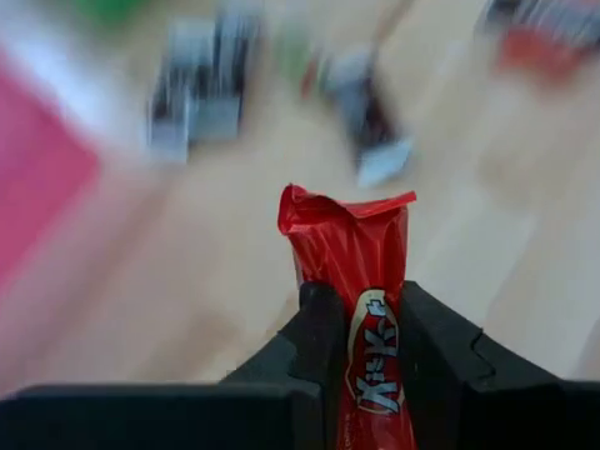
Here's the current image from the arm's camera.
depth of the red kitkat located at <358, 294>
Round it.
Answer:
0.10 m
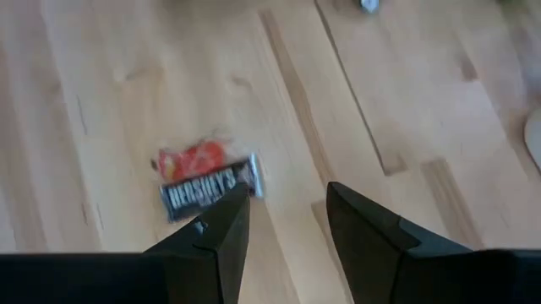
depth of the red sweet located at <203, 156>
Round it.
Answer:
0.20 m
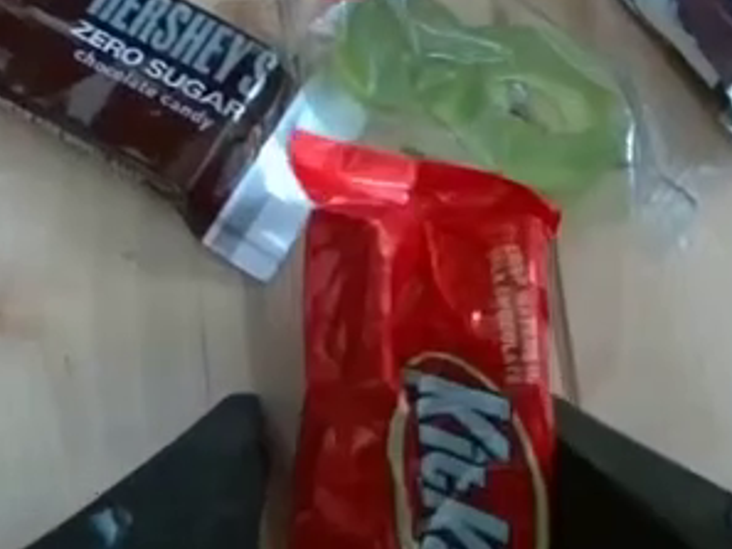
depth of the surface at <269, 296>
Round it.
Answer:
0.11 m
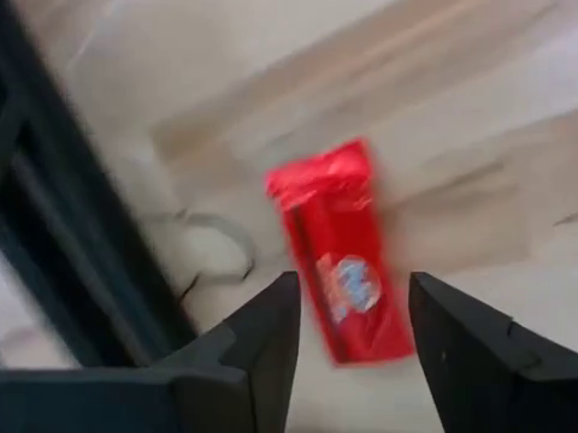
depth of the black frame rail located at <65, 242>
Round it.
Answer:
0.18 m
